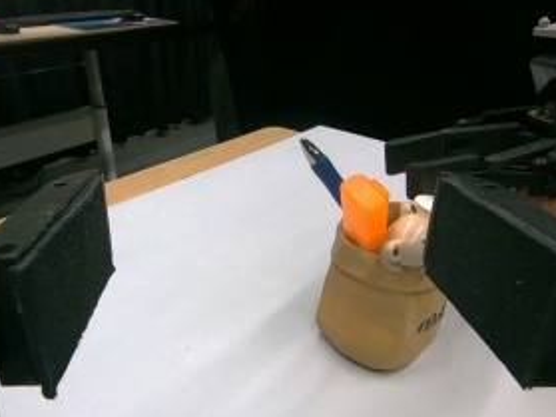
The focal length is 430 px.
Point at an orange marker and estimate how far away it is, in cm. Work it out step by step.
Location: (365, 194)
Edges: (365, 176), (365, 248)
Apparent size = 248 − 176 = 72 px
Physical size ≈ 4.0 cm
Depth = focal length × physical size / apparent size = 430 × 4.0 / 72 = 23.9 cm
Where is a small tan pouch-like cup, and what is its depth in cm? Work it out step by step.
Location: (381, 304)
Edges: (325, 282), (433, 338)
Apparent size = √((433 − 325)² + (338 − 282)²) = 122 px
Physical size ≈ 7.3 cm
Depth = focal length × physical size / apparent size = 430 × 7.3 / 122 = 25.7 cm
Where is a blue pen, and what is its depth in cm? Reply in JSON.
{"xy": [325, 172], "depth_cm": 26.1}
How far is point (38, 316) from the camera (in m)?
0.074
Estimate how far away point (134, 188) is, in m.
0.529
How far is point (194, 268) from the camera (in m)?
0.363
